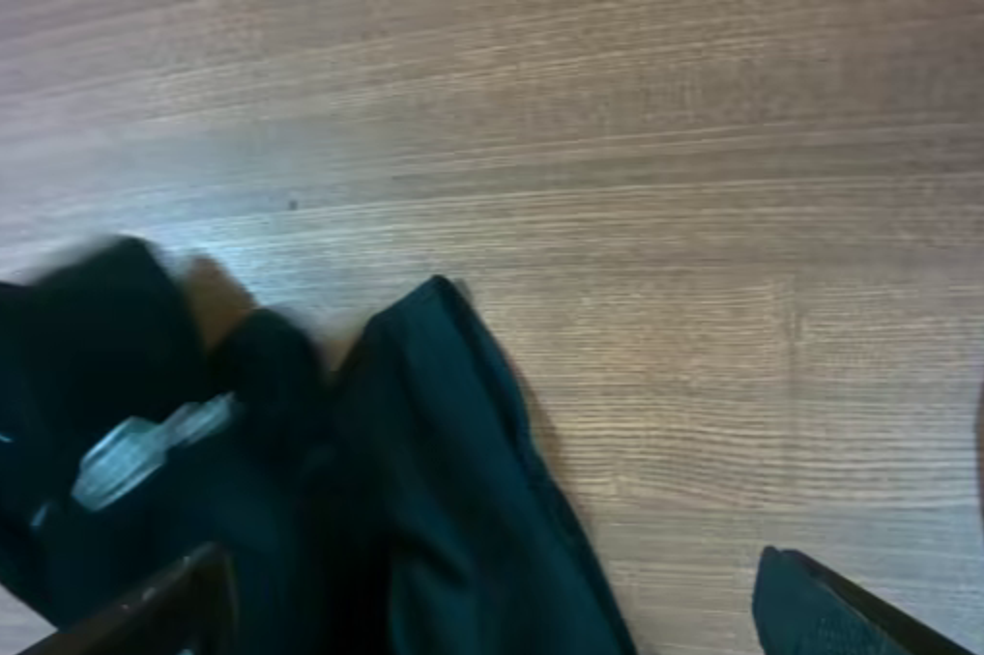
1. How far is the cloth seen at (364, 482) from my fingertips? Tell me briefly.
The cloth seen at (364, 482) is located 21.9 cm from the end effector's fingertips.
